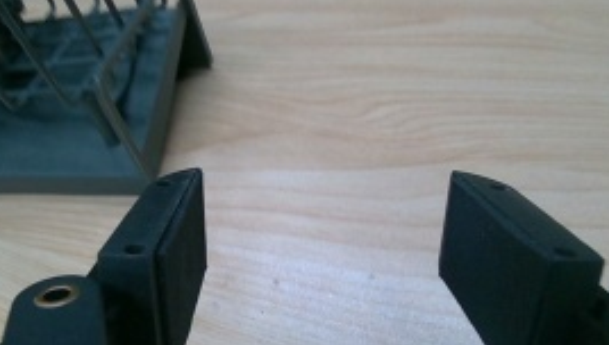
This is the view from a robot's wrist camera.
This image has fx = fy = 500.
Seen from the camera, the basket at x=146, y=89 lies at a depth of 217 millimeters.
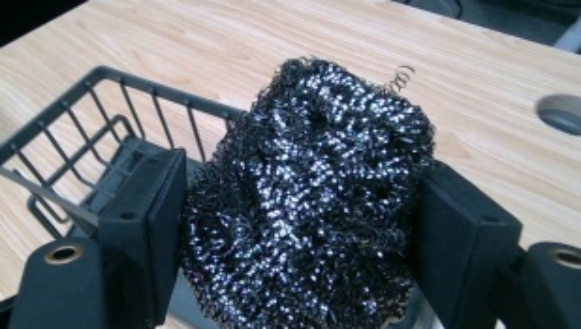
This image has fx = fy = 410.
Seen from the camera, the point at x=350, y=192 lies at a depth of 80 millimeters.
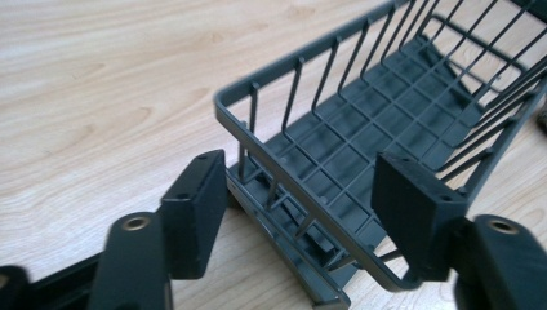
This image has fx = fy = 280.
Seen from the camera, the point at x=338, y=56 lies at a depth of 286 millimeters.
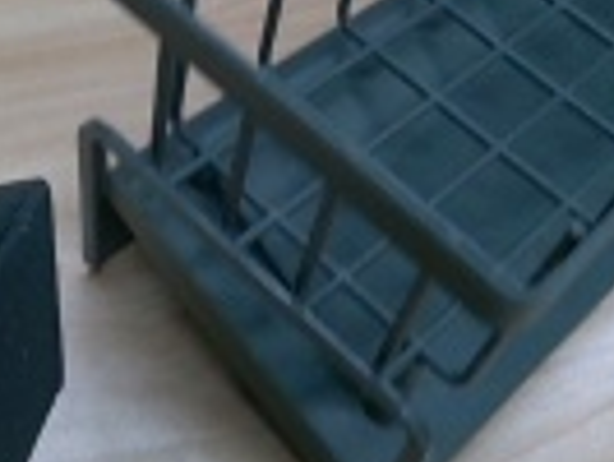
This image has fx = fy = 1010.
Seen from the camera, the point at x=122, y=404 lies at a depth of 230 millimeters.
